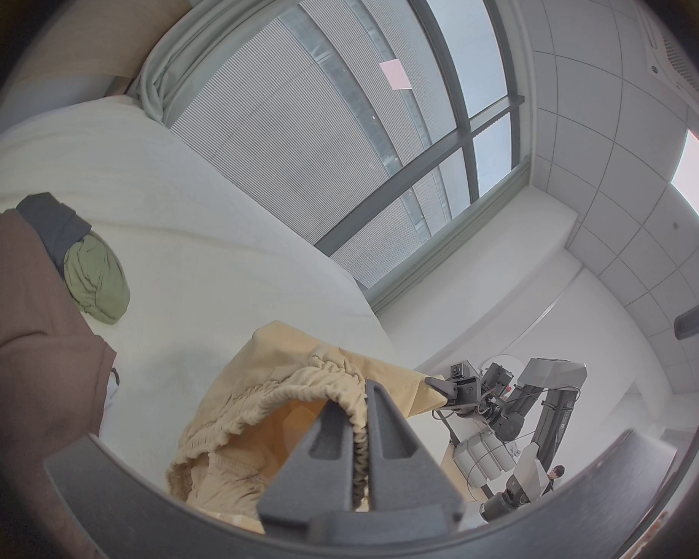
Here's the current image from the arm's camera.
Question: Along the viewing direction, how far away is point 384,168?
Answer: roughly 4.5 ft

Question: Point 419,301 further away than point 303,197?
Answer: yes

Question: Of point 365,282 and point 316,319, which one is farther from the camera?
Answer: point 365,282

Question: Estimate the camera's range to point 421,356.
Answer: roughly 6.3 ft

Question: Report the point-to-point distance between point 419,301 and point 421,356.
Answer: roughly 2.0 ft

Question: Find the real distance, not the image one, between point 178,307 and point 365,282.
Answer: roughly 6.0 ft

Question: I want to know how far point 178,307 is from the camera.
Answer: roughly 0.9 ft

